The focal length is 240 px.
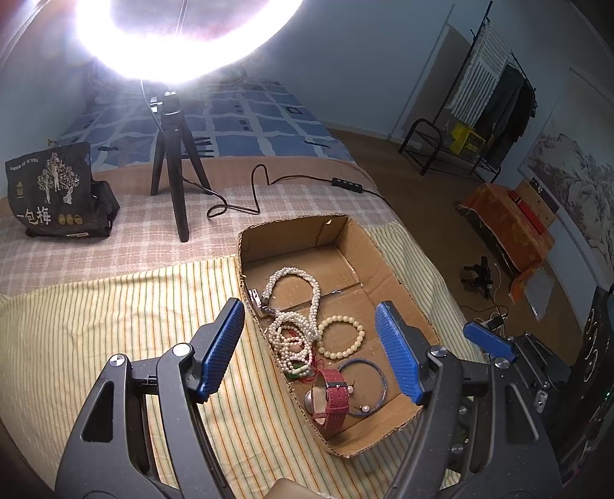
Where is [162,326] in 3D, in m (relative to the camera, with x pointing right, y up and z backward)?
(-0.164, -0.095, -0.218)

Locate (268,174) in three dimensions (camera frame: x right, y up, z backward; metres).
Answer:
(-0.081, 0.136, -0.460)

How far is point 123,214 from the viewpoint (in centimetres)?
29.8

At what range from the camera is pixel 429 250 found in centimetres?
102.4

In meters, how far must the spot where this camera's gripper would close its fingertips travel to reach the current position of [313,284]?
0.169

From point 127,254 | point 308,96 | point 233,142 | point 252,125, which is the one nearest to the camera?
point 127,254

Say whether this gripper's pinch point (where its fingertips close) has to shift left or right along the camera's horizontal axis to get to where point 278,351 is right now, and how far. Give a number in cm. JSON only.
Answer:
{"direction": "left", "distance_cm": 3.2}

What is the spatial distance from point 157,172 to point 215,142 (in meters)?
0.258

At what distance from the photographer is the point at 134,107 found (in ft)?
1.922

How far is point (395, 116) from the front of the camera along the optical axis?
1773 millimetres

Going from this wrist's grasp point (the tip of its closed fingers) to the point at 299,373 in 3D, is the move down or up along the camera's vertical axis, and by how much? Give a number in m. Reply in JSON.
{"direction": "down", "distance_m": 0.105}

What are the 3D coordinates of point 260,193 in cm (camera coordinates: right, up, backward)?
(-8.6, 8.8, -41.5)

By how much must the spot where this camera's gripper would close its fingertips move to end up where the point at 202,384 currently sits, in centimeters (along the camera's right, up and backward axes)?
(-3.5, -1.3, 6.7)

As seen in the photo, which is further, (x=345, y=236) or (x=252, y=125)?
(x=252, y=125)

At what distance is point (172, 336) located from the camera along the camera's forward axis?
0.216m

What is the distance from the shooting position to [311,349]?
251 mm

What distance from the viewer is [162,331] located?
0.706ft

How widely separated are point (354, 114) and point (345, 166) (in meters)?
1.396

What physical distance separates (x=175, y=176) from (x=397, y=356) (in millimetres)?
310

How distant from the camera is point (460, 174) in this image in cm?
207.5

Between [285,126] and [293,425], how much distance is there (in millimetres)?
768

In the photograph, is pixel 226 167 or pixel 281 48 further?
pixel 281 48

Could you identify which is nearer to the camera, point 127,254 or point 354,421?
point 354,421

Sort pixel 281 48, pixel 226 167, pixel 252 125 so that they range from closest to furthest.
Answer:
pixel 226 167 < pixel 252 125 < pixel 281 48

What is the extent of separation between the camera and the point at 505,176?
2.141 m

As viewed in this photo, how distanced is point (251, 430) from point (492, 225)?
5.493 ft

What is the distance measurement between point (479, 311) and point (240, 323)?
1.131 metres
